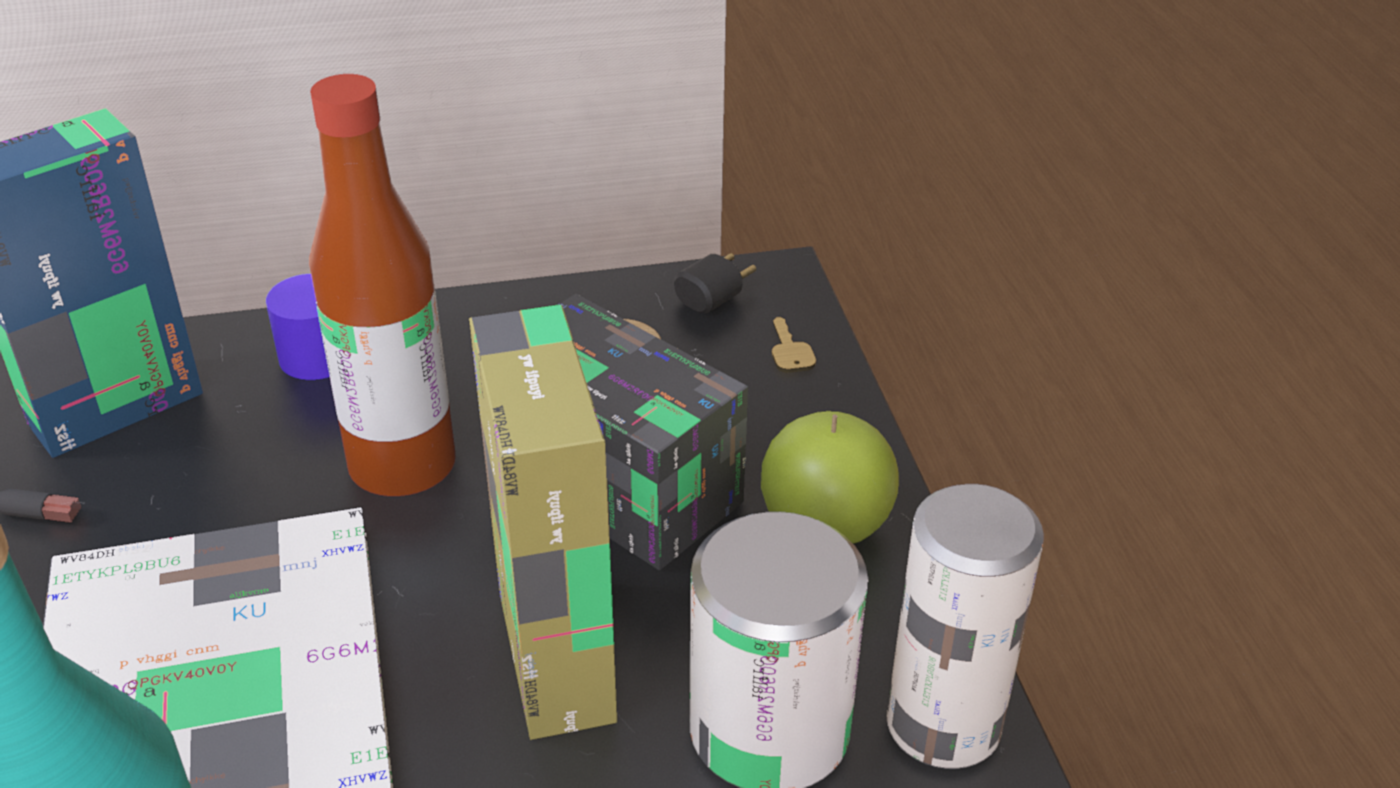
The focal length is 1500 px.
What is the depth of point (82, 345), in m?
0.816
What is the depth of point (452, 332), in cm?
93.3
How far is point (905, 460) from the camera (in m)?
0.845
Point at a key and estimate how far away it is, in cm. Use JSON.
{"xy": [791, 351], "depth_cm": 91.5}
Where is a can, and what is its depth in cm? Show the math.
Location: (962, 623)
Endpoints: (900, 618), (1022, 634)
Apparent span = sqrt((1022 - 900)^2 + (634 - 618)^2) = 123 px
Actual span ≈ 5.1 cm
Depth = focal length * actual span / apparent span = 1500 * 5.1 / 123 = 62.2 cm
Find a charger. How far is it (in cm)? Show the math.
Location: (710, 282)
Endpoints: (680, 300), (735, 266)
Apparent span = sqrt((735 - 680)^2 + (300 - 266)^2) = 65 px
Actual span ≈ 4.1 cm
Depth = focal length * actual span / apparent span = 1500 * 4.1 / 65 = 94.6 cm
